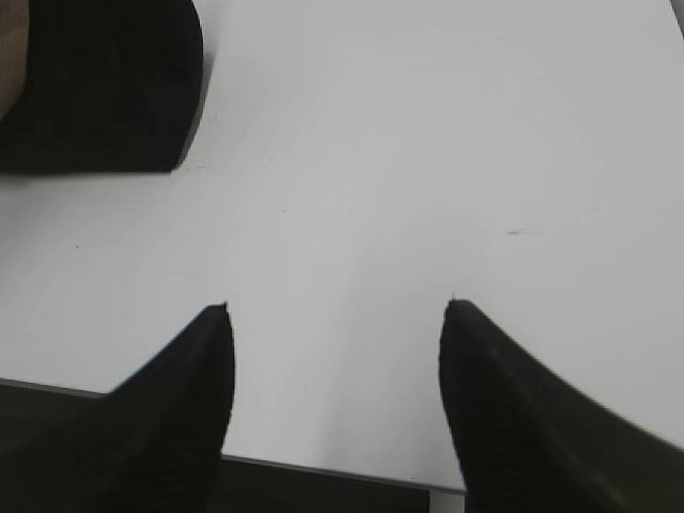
Query: How far is it from the spot at [453, 399] over to the spot at [651, 299] in centimetres? Leave out the unit.
Result: 30.9
Query: How far is it from the spot at [368, 33] over to the spot at [589, 407] in centimetres? Leave out the unit.
Result: 50.2
Query: How far is it from the spot at [621, 50] over to the spot at [295, 423] in centimetres? Leave out the unit.
Result: 45.8
Query: Which has the lower depth value, the spot at [589, 407] or the spot at [621, 50]?
Result: spot at [589, 407]
Query: Camera distance of the spot at [368, 33] in centimetres? Leave out the unit.
Result: 52.5
Query: Tell me the distance from the camera to the spot at [295, 423]. I need it in centimetres. Leave out the unit.
Result: 31.2
